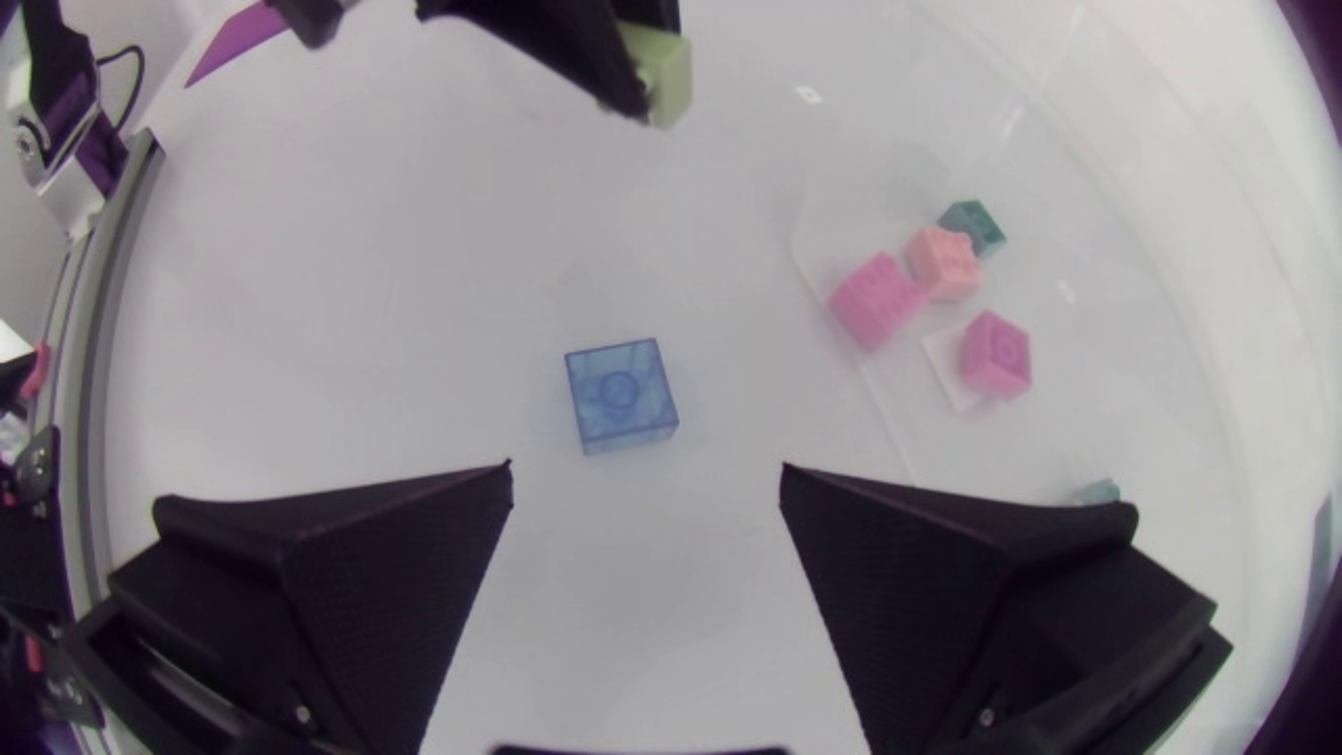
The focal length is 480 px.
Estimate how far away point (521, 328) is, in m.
0.184
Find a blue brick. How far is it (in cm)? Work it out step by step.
Location: (623, 395)
Edges: (612, 344), (632, 445)
Size in the image = √((632 − 612)² + (445 − 344)²) = 103 px
Real size ≈ 3.4 cm
Depth = focal length × real size / size in the image = 480 × 3.4 / 103 = 15.8 cm
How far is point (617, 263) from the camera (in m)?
0.202
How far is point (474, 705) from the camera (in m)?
0.121
